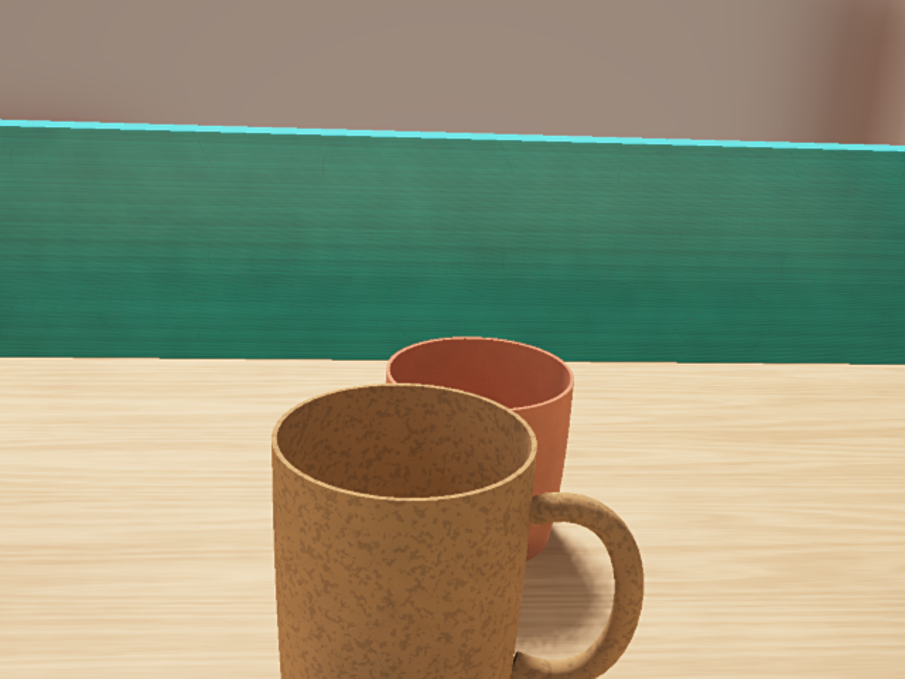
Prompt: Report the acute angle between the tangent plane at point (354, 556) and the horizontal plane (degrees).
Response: around 89 deg

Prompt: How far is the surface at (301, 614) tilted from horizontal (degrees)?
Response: around 88 deg

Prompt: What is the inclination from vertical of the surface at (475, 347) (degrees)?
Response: around 0 deg

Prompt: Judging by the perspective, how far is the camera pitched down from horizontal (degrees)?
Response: around 21 deg

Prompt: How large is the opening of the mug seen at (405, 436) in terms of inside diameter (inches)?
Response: around 3.3 inches

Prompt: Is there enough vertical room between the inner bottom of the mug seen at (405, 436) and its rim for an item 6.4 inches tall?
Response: no

